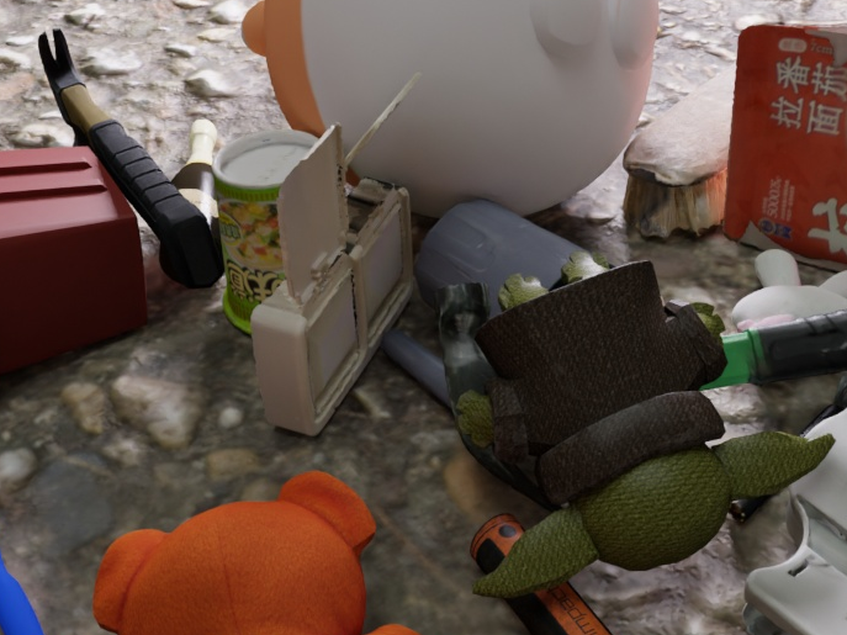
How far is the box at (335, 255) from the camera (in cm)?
63.7
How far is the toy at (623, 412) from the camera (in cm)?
53.4
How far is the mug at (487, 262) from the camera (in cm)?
67.9
